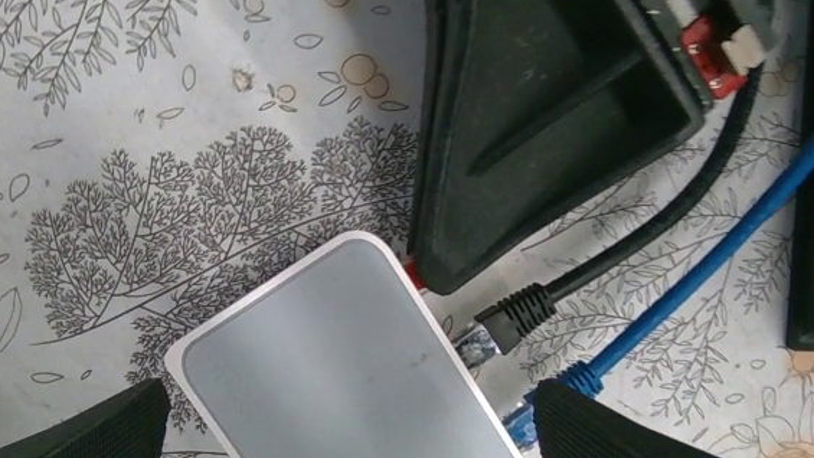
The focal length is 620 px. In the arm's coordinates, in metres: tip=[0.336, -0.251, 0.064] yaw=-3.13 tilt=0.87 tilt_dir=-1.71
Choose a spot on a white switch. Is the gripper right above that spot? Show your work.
White switch: pixel (359, 422)
Going straight down, the gripper lands at: (337, 372)
Offset right in the picture ≈ 0.006 m
Offset up in the picture ≈ -0.014 m
Picture right, in the arm's axes = (cos(yaw), sin(yaw)) = (cos(-3.13), sin(-3.13)) = (-1.000, -0.012)
Picture up, in the arm's axes = (-sin(yaw), cos(yaw)) = (0.012, -1.000)
Move = offset right * picture right + offset up * picture up = 0.006 * (-1.000, -0.012) + (-0.014) * (0.012, -1.000) = (-0.006, 0.014) m
New position = tip + move = (0.336, -0.251) + (-0.006, 0.014) = (0.330, -0.237) m
Distance to move = sqrt((-0.006)^2 + 0.014^2) = 0.015 m
Lined up (within 0.02 m)? 0.015 < 0.02, so yes
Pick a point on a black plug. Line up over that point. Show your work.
Black plug: pixel (512, 308)
Going straight down, the gripper lands at: (337, 372)
Offset right in the picture ≈ 0.053 m
Offset up in the picture ≈ 0.018 m
Picture right, in the arm's axes = (cos(yaw), sin(yaw)) = (cos(-3.13), sin(-3.13)) = (-1.000, -0.012)
Picture up, in the arm's axes = (-sin(yaw), cos(yaw)) = (0.012, -1.000)
Move = offset right * picture right + offset up * picture up = 0.053 * (-1.000, -0.012) + 0.018 * (0.012, -1.000) = (-0.053, -0.019) m
New position = tip + move = (0.336, -0.251) + (-0.053, -0.019) = (0.283, -0.270) m
Distance to move = sqrt((-0.053)^2 + (-0.019)^2) = 0.056 m
Lined up already (within 0.02 m)? 0.056 >= 0.02, so no
